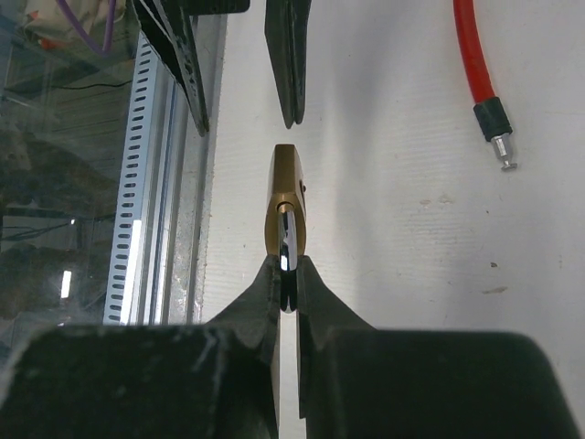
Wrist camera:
Input: For this image, determine the depth of the spot at x=243, y=259.
A) 321.5 centimetres B) 147.4 centimetres C) 31.0 centimetres D) 67.6 centimetres
Output: C
Input: What's the camera's distance to the spot at x=230, y=131?
A) 18.2 centimetres B) 61.3 centimetres C) 33.4 centimetres
Output: C
Input: Checking: how far is the spot at x=439, y=30 from the spot at x=230, y=131?
A) 9.3 centimetres B) 39.5 centimetres C) 19.1 centimetres D) 4.5 centimetres
Output: C
Input: When you look at this photo, can you tell me which of the two, the spot at x=324, y=133 or the spot at x=196, y=104, is positioned farther away from the camera that took it?
A) the spot at x=196, y=104 B) the spot at x=324, y=133
Output: B
Input: Need depth of the spot at x=392, y=369 from the camera.
A) 3.2 centimetres B) 4.9 centimetres
Output: A
